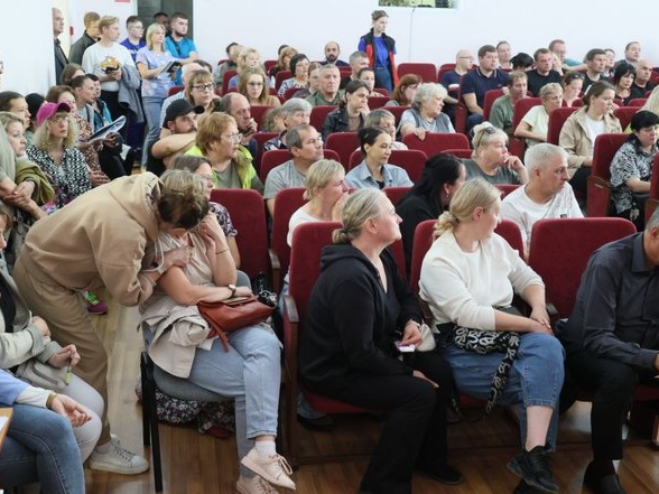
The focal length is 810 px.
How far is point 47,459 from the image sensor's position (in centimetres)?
233

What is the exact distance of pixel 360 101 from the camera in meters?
6.15

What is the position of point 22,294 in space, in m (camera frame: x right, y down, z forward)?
(-1.13, 0.17, 2.96)

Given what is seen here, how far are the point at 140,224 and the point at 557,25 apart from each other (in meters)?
10.6

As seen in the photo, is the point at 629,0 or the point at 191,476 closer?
the point at 191,476

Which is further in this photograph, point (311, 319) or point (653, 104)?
point (653, 104)

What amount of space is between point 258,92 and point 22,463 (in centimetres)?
487

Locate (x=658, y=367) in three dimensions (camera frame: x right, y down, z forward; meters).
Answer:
(1.16, 0.43, 2.92)

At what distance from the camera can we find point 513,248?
3.50 metres

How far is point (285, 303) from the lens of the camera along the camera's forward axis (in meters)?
3.14

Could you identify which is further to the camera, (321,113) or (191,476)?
(321,113)

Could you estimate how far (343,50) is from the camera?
11.8 meters

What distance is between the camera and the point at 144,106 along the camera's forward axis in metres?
8.43

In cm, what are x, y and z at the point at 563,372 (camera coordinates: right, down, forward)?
(86, 46, 301)

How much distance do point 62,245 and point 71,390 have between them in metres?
0.51

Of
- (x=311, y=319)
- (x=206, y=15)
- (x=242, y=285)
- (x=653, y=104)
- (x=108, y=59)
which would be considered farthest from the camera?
(x=206, y=15)

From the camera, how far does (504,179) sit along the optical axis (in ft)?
15.6

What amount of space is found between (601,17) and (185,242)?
34.9ft

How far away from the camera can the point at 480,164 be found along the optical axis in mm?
4693

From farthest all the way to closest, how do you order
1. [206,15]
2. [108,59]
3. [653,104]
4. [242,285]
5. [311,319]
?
[206,15] > [108,59] > [653,104] > [242,285] > [311,319]

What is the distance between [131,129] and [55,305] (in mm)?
5442

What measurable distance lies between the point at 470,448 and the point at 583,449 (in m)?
0.49

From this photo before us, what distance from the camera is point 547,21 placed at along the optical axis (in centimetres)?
1209
